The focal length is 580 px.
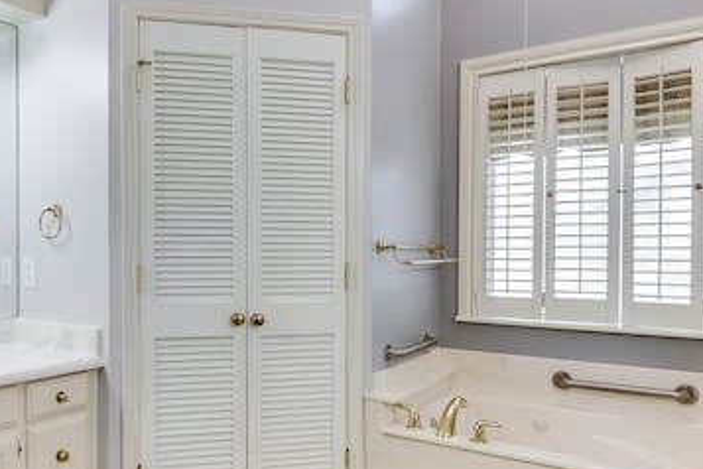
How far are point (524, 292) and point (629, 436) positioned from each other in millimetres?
781

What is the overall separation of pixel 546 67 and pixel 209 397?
89.5 inches

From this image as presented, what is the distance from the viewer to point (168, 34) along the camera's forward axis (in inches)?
86.0

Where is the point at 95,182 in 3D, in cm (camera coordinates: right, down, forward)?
(-100, -20, 214)

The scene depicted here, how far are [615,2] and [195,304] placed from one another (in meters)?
2.38

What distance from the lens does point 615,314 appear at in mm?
2962

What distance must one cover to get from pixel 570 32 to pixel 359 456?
2.23 m

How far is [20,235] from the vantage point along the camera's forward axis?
234 cm

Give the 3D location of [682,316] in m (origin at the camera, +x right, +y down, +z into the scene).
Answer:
(1.43, 0.37, 2.83)

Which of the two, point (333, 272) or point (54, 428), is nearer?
point (54, 428)

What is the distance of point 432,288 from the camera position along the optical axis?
3183 mm

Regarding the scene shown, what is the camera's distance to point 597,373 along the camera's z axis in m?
2.97

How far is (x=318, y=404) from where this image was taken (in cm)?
238

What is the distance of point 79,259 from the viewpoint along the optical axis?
218 cm

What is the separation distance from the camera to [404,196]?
286cm

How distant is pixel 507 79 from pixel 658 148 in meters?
0.77

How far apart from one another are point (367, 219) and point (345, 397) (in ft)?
2.45

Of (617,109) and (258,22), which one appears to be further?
(617,109)

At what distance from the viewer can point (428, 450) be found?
2.34 metres

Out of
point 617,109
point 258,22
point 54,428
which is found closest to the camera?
point 54,428

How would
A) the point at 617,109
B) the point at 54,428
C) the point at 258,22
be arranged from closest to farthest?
the point at 54,428 < the point at 258,22 < the point at 617,109

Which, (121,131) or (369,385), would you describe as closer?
(121,131)

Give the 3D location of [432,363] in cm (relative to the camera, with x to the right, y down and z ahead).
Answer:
(40, 68, 313)
